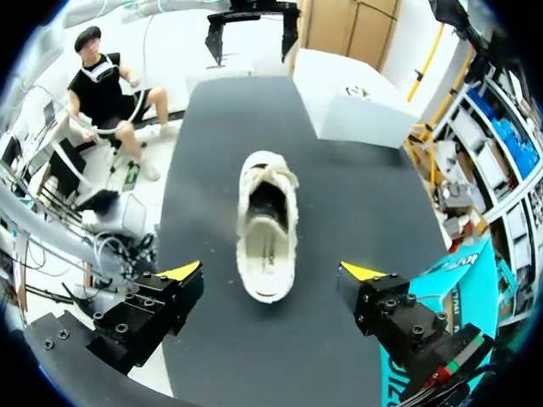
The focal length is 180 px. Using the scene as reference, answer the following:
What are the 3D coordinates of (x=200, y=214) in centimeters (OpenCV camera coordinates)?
(-12.9, 2.0, 31.7)

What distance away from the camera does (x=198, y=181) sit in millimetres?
351

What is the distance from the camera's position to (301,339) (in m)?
0.226

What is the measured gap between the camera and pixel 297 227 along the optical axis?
1.046 feet

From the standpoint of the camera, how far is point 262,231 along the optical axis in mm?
272

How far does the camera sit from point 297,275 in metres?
0.278

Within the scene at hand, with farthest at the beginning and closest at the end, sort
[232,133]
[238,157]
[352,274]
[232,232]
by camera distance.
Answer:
[232,133]
[238,157]
[232,232]
[352,274]

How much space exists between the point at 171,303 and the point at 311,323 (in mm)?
252

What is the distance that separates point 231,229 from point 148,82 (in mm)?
1732

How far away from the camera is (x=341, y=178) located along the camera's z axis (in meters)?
0.378

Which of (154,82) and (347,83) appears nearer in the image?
(347,83)

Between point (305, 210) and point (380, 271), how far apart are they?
0.193 metres

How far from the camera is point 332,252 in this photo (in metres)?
0.300

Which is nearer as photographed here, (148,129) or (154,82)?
(154,82)

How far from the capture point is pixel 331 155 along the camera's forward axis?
409 millimetres

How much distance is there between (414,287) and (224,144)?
0.491 metres

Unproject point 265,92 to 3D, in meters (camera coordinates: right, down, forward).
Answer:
(-0.020, -0.371, 0.530)

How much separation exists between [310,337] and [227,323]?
0.133m

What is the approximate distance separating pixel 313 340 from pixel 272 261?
153mm

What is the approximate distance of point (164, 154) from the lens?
1.311 meters

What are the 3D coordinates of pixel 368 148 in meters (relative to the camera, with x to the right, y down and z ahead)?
(0.269, -0.152, 0.438)

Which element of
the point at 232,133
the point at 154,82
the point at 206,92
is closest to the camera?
the point at 232,133

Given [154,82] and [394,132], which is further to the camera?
[154,82]
